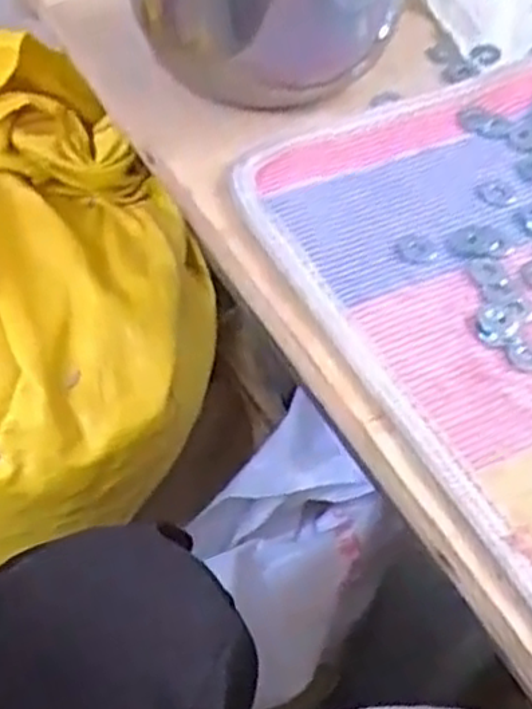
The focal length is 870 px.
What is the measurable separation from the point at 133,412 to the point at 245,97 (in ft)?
0.636

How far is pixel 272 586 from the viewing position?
63.5 centimetres

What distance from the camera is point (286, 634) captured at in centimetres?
61.7

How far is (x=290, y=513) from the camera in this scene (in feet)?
2.200

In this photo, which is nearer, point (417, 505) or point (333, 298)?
point (417, 505)

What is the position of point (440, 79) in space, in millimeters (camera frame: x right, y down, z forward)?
(106, -165, 574)

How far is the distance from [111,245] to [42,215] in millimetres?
46

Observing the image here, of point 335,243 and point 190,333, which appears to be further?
point 190,333

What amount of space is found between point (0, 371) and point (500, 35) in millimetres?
386

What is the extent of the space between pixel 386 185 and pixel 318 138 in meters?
0.054

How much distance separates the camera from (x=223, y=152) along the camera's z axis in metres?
0.511

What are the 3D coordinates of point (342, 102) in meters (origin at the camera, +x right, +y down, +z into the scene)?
(0.044, -0.143, 0.539)

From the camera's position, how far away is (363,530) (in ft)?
2.011

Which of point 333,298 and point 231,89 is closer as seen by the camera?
point 333,298

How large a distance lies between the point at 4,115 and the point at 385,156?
242mm

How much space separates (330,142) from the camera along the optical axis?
515 mm

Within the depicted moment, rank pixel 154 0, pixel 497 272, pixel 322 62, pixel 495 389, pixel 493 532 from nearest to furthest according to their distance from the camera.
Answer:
pixel 493 532 → pixel 495 389 → pixel 497 272 → pixel 322 62 → pixel 154 0

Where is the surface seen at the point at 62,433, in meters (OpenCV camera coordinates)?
(-0.114, 0.045, 0.484)

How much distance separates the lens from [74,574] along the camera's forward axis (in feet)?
1.185

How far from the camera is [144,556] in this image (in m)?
0.371

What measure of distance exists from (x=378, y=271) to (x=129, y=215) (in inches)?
8.14

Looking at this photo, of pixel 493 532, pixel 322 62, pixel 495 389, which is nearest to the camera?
pixel 493 532

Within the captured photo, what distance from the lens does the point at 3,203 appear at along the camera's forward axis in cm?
55.9
